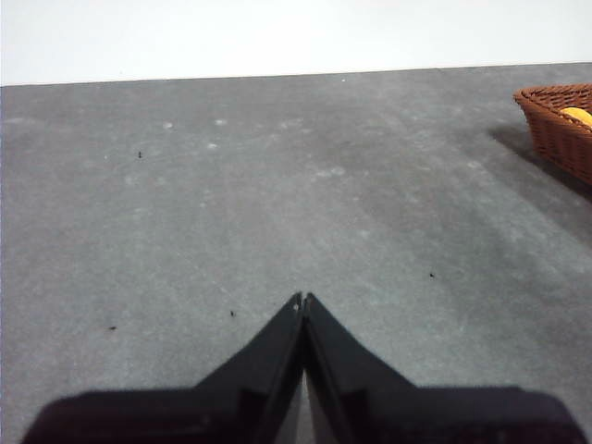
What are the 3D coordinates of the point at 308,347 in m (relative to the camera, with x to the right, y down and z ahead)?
(0.001, 0.033, 0.110)

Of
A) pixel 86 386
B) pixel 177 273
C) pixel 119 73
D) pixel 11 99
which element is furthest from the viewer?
pixel 119 73

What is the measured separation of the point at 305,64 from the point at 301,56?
1.5 cm

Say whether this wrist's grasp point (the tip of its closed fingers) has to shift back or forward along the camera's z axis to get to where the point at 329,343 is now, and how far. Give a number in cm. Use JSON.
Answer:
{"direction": "back", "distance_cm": 3.6}

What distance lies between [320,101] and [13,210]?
0.408 m

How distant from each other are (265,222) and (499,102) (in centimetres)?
46.8

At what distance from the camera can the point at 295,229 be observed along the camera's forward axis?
0.349 meters

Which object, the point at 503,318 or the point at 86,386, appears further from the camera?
the point at 503,318

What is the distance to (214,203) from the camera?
37.9cm

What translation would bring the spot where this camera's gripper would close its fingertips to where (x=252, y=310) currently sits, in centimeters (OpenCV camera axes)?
(-3.3, 3.0, 14.1)

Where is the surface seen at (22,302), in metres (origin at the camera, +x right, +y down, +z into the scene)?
(-0.181, 0.052, 0.272)

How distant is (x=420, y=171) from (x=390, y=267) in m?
0.167

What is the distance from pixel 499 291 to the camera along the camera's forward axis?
297mm

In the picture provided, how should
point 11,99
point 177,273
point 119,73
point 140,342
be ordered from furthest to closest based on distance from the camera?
point 119,73
point 11,99
point 177,273
point 140,342

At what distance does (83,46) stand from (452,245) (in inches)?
23.55

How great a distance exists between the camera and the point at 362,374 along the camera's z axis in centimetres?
8.4

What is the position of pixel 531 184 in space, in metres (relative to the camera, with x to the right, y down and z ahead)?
(0.231, -0.039, 0.428)

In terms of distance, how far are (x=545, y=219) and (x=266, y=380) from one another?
369 mm

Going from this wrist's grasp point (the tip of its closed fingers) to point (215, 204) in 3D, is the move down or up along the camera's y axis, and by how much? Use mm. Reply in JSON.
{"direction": "up", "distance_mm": 43}

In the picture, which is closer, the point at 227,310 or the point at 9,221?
the point at 227,310

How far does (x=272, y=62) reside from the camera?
0.706m

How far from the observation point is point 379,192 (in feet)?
1.327

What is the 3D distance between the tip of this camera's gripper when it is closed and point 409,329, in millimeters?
154

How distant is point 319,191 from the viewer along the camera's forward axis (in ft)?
1.318

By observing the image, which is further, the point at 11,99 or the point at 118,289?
the point at 11,99

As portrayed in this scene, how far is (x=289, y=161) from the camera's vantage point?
45.4cm

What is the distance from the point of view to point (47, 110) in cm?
54.6
